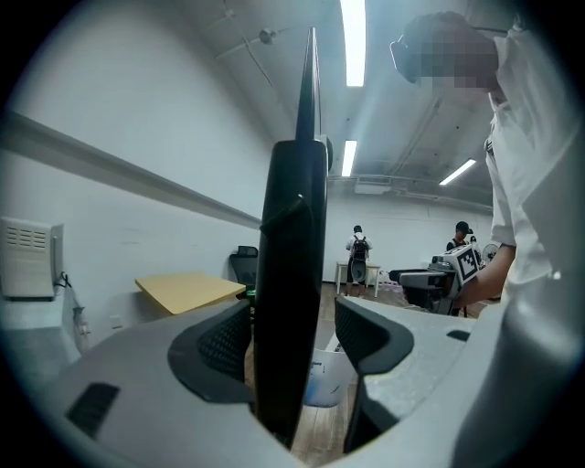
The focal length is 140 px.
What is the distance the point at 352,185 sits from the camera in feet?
14.12

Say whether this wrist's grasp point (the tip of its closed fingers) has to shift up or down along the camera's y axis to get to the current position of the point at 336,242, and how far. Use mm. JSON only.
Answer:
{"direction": "down", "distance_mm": 235}

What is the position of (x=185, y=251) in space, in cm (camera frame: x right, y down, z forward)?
(-107.5, 18.3, 115.8)

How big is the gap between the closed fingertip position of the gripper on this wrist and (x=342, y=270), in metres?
3.95

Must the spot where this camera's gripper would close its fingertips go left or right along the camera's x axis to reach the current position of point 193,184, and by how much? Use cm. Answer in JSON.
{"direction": "left", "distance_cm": 98.6}

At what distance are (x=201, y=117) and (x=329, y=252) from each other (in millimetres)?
4171

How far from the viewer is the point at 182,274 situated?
3.461 ft

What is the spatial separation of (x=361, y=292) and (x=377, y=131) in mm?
3478

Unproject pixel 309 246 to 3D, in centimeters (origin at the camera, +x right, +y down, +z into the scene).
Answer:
(1.1, 0.9, 9.4)

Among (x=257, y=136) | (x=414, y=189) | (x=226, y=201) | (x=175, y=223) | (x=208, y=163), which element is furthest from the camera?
(x=414, y=189)

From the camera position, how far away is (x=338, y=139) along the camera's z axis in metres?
2.62

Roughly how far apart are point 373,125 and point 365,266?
2.84 meters

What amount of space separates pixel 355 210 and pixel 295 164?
4569mm

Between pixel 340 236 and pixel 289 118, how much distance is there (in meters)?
3.38

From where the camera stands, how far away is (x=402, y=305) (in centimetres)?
224.8

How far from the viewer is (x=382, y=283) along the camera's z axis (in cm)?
350.2

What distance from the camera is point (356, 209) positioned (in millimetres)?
4172

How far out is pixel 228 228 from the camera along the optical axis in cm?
176.7

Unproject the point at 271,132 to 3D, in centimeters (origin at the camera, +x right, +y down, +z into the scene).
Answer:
(-42.4, -194.7, 231.8)

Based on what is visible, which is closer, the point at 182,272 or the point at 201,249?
the point at 182,272

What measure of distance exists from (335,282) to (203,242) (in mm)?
3745

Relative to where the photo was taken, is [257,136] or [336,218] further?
[336,218]

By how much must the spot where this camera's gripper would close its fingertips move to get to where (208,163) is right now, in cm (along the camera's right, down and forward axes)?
(-92.4, -81.3, 115.3)

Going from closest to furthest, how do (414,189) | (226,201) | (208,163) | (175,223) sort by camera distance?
(175,223) < (208,163) < (226,201) < (414,189)

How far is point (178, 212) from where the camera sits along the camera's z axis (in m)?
1.07

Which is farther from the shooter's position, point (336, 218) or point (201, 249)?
point (336, 218)

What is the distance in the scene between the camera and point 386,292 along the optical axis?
3198 millimetres
